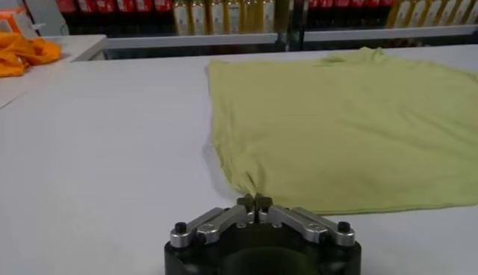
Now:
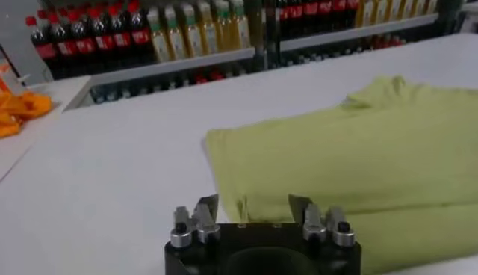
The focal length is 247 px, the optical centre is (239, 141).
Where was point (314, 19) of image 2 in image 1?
[343, 12]
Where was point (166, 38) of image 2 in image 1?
[188, 10]
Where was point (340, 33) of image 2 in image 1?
[369, 31]
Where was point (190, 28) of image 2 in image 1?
[214, 2]
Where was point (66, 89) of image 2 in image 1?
[78, 43]
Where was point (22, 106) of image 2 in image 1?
[31, 50]
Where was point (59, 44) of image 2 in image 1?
[79, 0]
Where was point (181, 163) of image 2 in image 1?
[182, 124]
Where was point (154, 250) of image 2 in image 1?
[137, 204]
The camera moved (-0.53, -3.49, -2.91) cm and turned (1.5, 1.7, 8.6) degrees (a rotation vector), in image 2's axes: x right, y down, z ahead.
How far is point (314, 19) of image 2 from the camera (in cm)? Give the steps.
Same point in image 1: (343, 12)
Lens distortion: small
Without the rotation = (343, 12) rotated by (-1.5, -1.7, -8.6) degrees = (314, 8)
Shift in y = 8 − 19 = -11 px
Pixels from centre = 8 − 141 = -133 px
Depth = (focal length × move down − pixels from centre × move ahead) / shift = (247 × (-3.49) − (-133) × (-2.91)) / (-11) = (-862.03 − 387.03) / (-11) = -1249.06 / (-11) = 113.6 cm
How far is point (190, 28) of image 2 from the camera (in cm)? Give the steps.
Same point in image 1: (214, 2)
Lens distortion: small
Without the rotation = (214, 2) rotated by (-1.5, -1.7, -8.6) degrees = (187, 16)
Shift in y = 16 − 28 = -12 px
Pixels from centre = 16 − 141 = -125 px
Depth = (focal length × move down − pixels from centre × move ahead) / shift = (247 × (-3.49) − (-125) × (-2.91)) / (-12) = (-862.03 − 363.75) / (-12) = -1225.78 / (-12) = 102.1 cm
